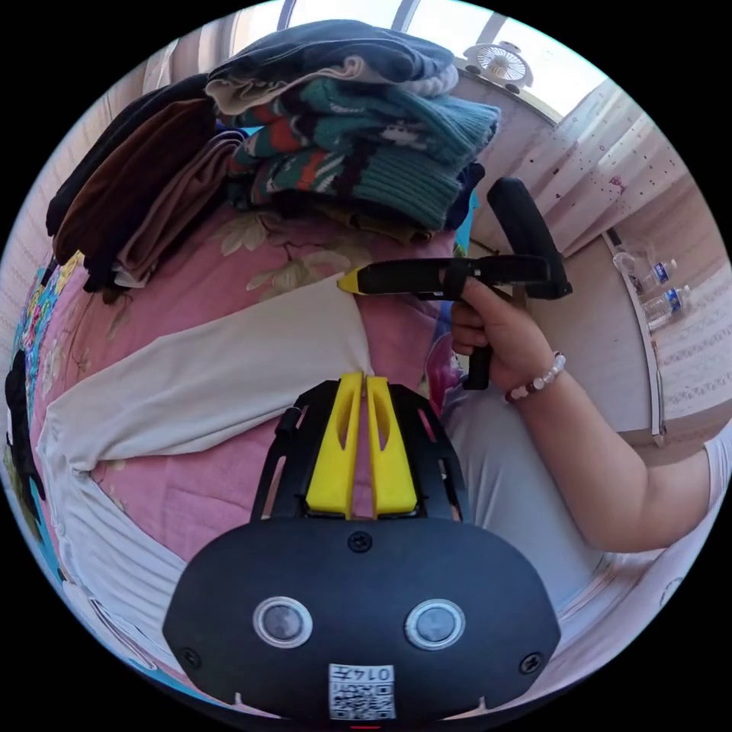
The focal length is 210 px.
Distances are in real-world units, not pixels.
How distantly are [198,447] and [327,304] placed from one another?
0.641ft

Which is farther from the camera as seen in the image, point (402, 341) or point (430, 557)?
point (402, 341)

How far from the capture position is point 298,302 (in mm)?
202

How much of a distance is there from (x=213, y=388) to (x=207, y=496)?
0.372 ft

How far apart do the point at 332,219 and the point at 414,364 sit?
20.6 centimetres

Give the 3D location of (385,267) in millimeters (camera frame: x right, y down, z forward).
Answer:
(14, -91, 171)

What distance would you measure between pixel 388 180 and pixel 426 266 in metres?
0.085

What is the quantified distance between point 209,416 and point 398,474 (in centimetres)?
19.5

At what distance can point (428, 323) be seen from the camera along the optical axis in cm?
24.3

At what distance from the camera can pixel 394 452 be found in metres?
0.077

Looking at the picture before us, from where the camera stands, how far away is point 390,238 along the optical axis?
0.239m

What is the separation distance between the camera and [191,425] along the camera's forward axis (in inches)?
6.51

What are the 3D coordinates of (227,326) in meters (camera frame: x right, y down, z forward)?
(-0.141, -0.047, 0.185)

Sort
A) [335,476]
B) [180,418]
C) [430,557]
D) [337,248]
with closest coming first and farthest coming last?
[430,557]
[335,476]
[180,418]
[337,248]

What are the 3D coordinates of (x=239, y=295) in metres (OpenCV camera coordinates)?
(-0.137, -0.082, 0.193)

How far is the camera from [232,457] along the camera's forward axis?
0.175 metres

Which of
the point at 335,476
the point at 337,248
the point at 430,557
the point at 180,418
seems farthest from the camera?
the point at 337,248

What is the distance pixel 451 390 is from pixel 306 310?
204 millimetres

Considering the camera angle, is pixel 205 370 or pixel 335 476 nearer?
pixel 335 476

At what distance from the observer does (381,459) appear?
7.4 cm

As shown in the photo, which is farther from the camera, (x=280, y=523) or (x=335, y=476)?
(x=335, y=476)

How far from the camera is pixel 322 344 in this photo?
0.204 metres

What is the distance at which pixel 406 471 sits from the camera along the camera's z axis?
0.070 metres
